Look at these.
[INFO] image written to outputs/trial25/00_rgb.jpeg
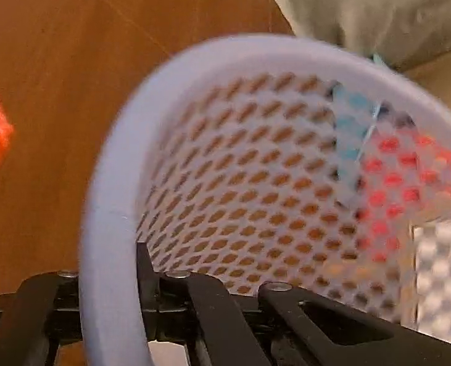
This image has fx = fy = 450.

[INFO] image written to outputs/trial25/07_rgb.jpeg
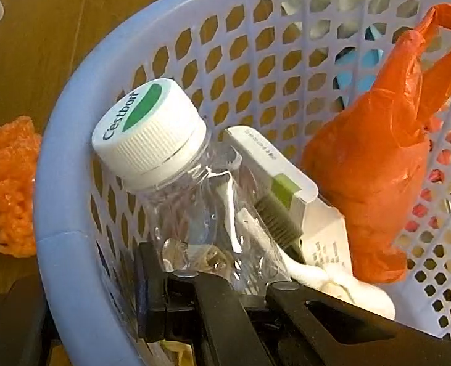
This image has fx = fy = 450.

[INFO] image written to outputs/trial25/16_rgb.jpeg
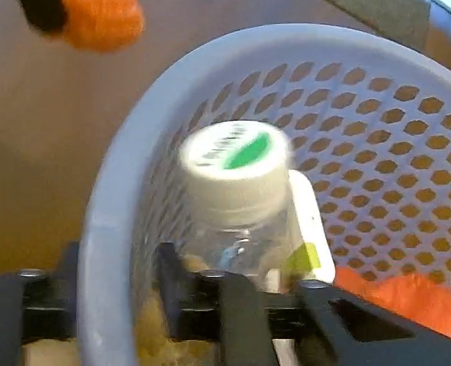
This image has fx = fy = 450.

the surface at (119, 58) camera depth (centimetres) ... 46.8
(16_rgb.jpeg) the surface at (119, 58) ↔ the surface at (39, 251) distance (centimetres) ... 23.9
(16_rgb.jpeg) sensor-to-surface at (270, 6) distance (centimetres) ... 62.6
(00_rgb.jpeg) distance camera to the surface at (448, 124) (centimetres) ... 21.2
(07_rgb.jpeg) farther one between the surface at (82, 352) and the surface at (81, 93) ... surface at (81, 93)
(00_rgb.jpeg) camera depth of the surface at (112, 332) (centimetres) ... 8.1
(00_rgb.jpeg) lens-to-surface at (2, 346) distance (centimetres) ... 6.0
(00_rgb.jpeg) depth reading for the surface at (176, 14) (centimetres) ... 51.5
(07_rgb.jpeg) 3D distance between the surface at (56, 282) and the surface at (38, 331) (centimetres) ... 1.6
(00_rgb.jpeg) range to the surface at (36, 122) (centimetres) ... 32.6
